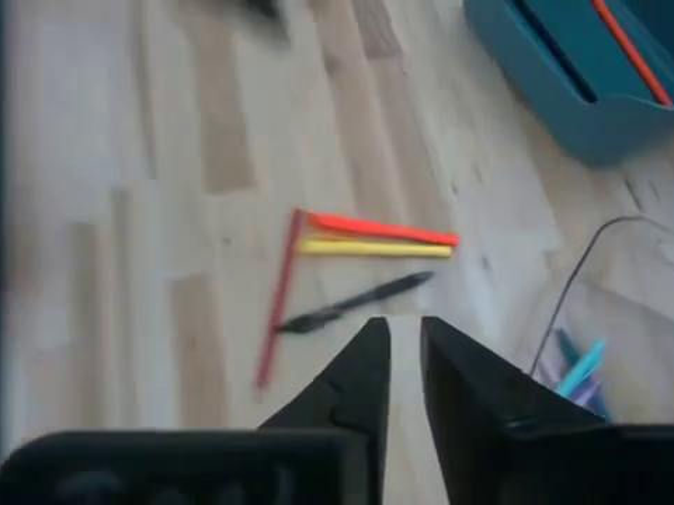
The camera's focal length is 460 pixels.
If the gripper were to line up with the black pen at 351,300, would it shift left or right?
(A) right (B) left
B
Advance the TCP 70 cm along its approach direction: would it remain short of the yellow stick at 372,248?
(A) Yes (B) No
B
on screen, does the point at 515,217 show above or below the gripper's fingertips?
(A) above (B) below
A
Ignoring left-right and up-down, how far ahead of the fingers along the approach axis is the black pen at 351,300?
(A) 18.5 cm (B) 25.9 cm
B
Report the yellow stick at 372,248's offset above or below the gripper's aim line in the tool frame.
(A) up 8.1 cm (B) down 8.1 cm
B
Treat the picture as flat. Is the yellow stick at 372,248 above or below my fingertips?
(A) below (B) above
B
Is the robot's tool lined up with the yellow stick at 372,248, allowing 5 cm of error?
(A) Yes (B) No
B
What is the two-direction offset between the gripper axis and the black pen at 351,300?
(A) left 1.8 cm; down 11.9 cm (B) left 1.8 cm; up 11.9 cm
A
